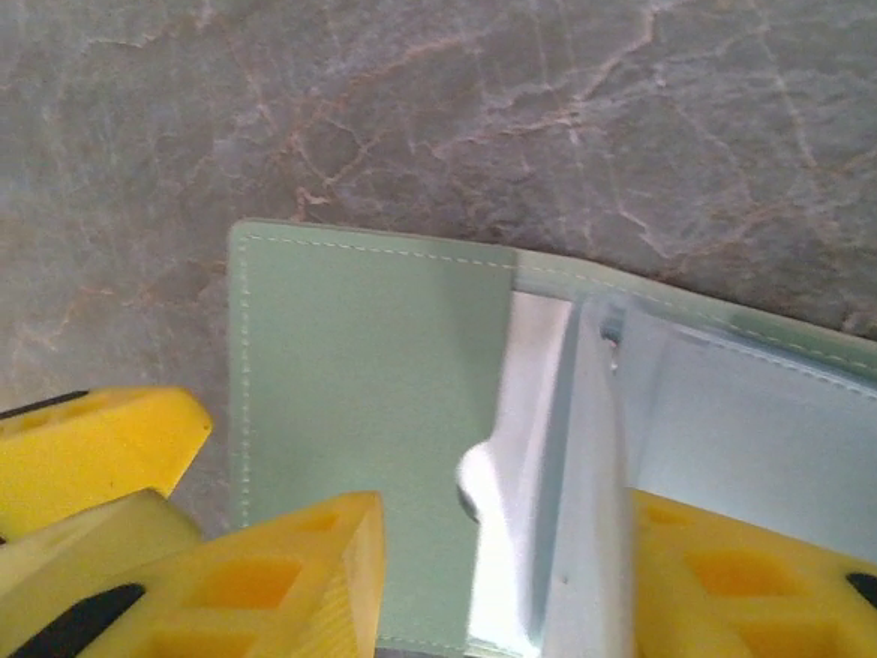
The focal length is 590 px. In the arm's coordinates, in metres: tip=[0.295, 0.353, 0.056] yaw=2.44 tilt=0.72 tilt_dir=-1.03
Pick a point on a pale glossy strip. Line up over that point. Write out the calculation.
Pale glossy strip: pixel (517, 418)
Going straight down, the gripper lands at: (584, 443)
Offset right in the image: about -0.020 m
Offset up in the image: about -0.003 m
Image right, in the arm's axes = (cos(yaw), sin(yaw)) = (cos(2.44), sin(2.44)) = (-0.764, 0.645)
Image up, in the arm's axes = (-sin(yaw), cos(yaw)) = (-0.645, -0.764)
Move = offset right * image right + offset up * image up = -0.020 * (-0.764, 0.645) + (-0.003) * (-0.645, -0.764) = (0.017, -0.011) m
New position = tip + move = (0.295, 0.353) + (0.017, -0.011) = (0.312, 0.342) m
Distance to move = sqrt(0.017^2 + (-0.011)^2) = 0.02025 m
Lined up before the move (within 0.02 m)? 0.02025 >= 0.02, so no
